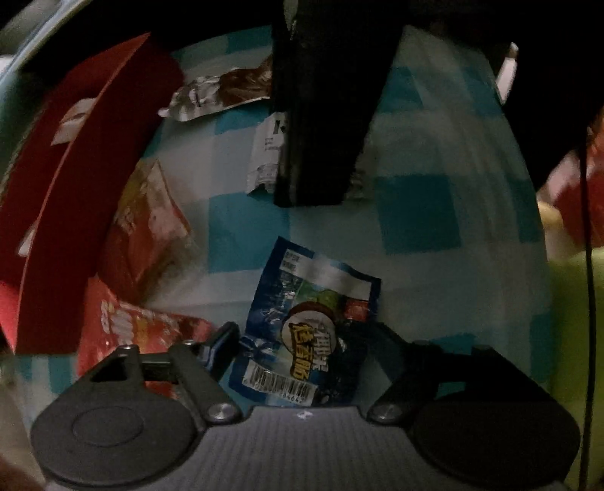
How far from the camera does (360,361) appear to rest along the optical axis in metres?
0.139

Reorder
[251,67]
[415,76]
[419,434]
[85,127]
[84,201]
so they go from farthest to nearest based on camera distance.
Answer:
[251,67] > [415,76] > [84,201] > [85,127] > [419,434]

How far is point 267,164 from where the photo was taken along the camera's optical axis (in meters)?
0.163

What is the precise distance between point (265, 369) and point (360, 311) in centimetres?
5.9

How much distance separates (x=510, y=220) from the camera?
0.500 ft

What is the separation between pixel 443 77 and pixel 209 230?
226 millimetres

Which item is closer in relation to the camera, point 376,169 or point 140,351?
point 140,351

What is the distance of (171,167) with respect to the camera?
0.195m

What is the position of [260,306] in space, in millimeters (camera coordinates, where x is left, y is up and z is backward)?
(24, -25, -147)

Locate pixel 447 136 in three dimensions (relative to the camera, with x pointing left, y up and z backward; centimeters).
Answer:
(-10.1, 8.9, -17.0)

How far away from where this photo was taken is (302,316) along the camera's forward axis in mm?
146

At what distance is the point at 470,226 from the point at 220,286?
163 millimetres

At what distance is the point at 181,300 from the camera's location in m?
0.172

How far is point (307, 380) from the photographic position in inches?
5.26

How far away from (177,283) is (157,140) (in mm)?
131

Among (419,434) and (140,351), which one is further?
(140,351)

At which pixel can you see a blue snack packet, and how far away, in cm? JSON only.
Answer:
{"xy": [310, 332], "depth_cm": 14.3}

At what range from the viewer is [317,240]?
16.8 cm
